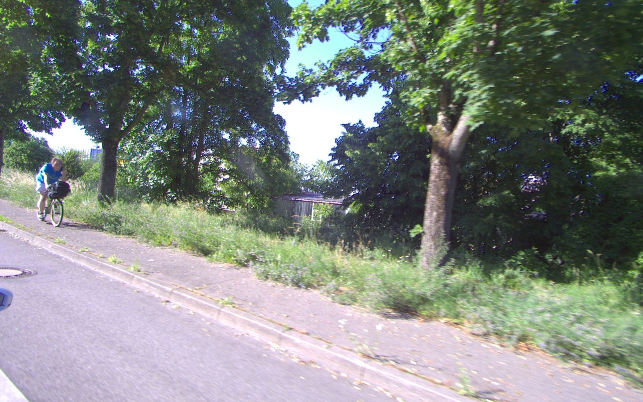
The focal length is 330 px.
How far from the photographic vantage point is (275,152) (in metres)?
19.5

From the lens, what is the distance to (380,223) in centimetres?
1375

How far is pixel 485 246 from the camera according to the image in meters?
13.0

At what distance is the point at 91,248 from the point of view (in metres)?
6.84

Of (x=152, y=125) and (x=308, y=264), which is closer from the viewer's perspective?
(x=308, y=264)

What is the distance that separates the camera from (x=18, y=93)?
53.1ft

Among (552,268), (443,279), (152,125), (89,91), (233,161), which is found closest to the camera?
(443,279)

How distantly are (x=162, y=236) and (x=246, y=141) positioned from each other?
12.5m

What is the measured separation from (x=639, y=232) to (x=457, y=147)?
23.2 ft

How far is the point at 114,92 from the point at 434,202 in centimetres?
909

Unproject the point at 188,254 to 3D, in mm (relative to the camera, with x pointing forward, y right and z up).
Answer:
(7174, -2930, -930)

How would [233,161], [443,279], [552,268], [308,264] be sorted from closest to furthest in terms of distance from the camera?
[443,279], [308,264], [552,268], [233,161]

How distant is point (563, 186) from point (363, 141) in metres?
8.02

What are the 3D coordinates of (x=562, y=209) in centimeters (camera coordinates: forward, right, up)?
(1116, 810, 1)

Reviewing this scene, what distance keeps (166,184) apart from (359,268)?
1284 cm

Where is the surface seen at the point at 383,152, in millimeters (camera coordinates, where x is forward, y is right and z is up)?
(13218, 2413, 2204)

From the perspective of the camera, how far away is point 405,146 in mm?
12629

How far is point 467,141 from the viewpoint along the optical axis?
5837mm

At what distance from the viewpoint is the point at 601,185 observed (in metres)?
10.0

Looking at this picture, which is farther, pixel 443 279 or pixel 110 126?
pixel 110 126

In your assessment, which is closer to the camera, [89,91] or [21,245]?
[21,245]

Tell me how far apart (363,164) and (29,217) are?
10.9 metres

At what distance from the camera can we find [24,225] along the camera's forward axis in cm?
850
